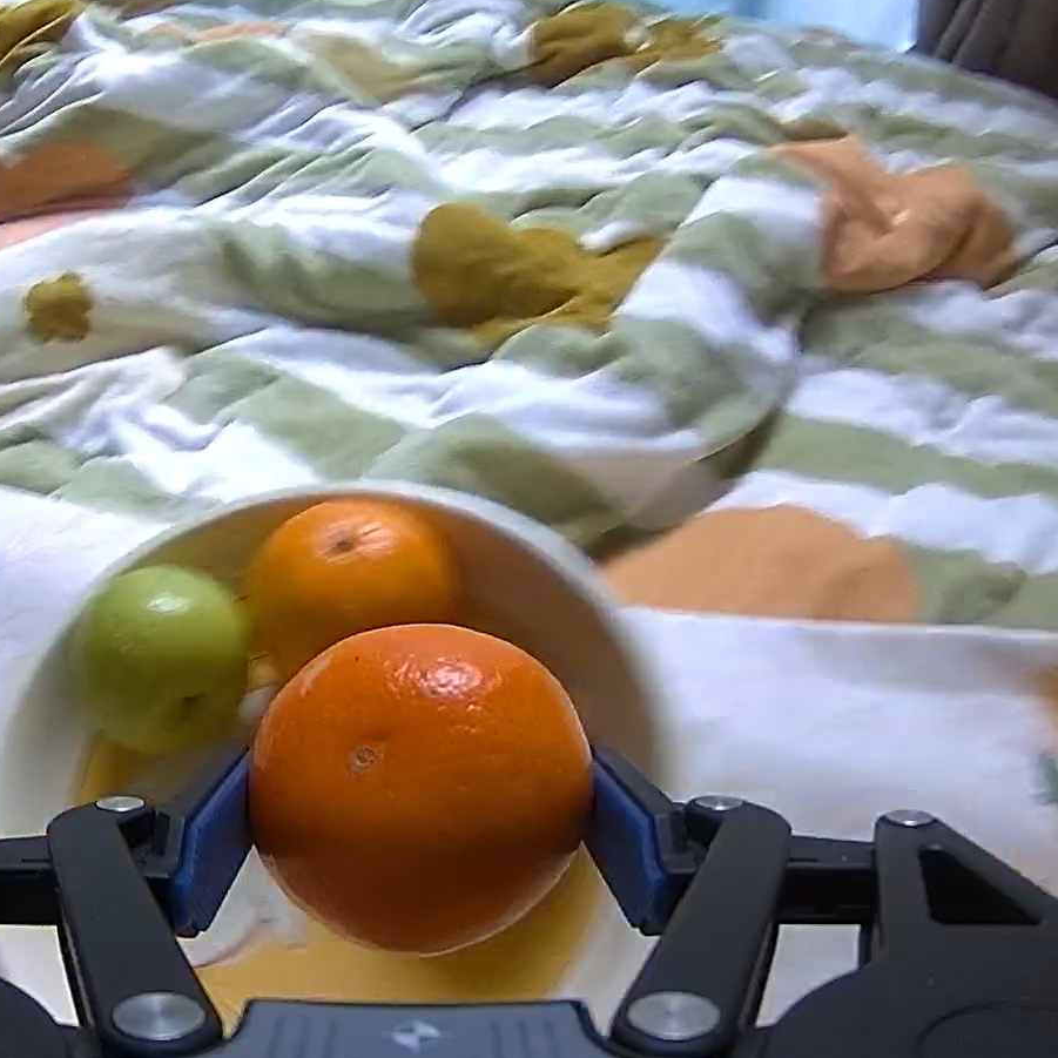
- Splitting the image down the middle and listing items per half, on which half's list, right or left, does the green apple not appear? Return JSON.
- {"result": "right"}
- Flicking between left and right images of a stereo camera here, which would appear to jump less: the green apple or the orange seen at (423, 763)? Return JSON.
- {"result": "the green apple"}
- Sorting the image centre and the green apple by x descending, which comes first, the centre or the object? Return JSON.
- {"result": "the centre"}
